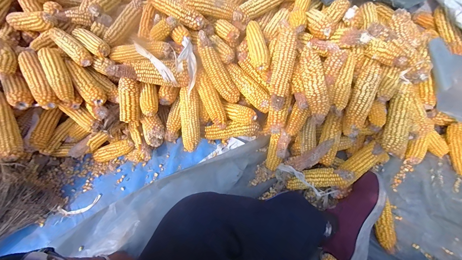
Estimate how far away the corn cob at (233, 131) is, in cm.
62.0
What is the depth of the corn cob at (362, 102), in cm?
54.8
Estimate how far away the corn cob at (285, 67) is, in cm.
52.4
